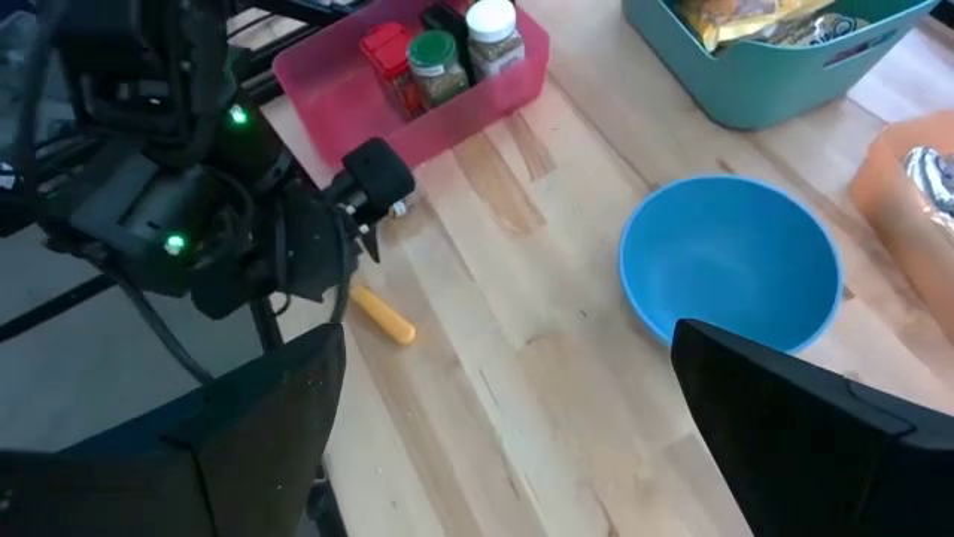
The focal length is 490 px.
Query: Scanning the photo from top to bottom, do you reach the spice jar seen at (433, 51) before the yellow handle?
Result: yes
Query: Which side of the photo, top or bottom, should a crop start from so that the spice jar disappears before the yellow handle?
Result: top
